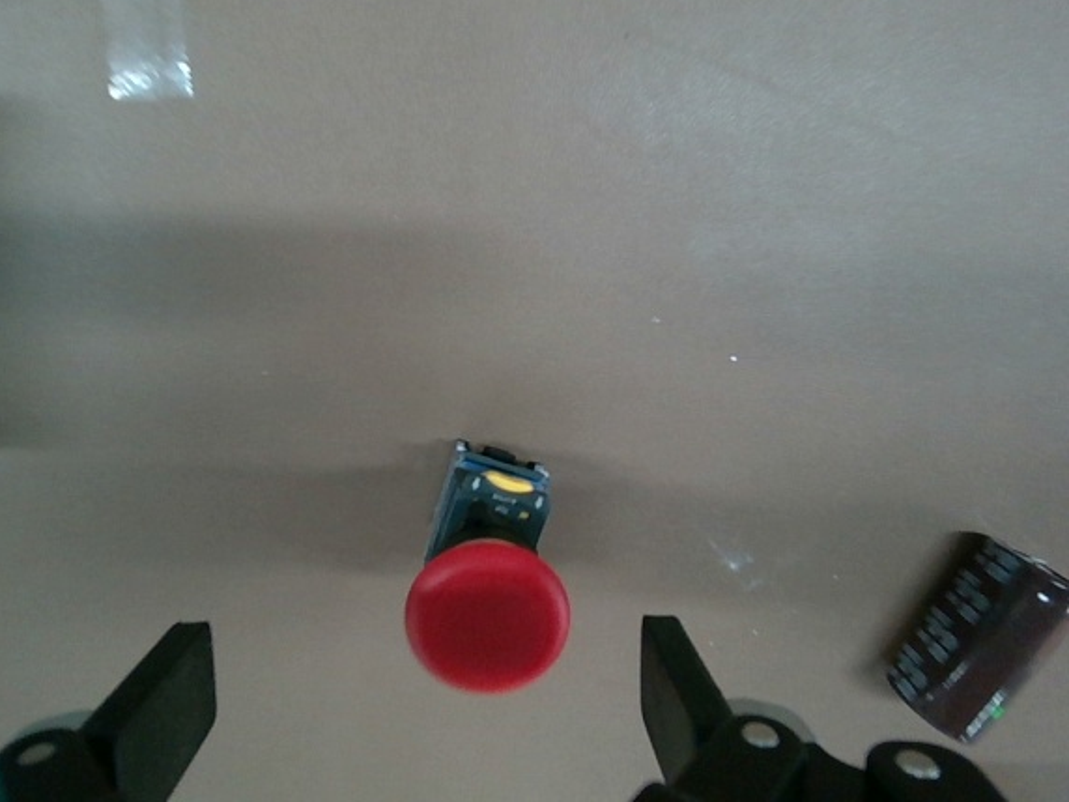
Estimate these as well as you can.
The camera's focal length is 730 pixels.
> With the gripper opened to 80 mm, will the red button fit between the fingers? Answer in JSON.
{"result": true}
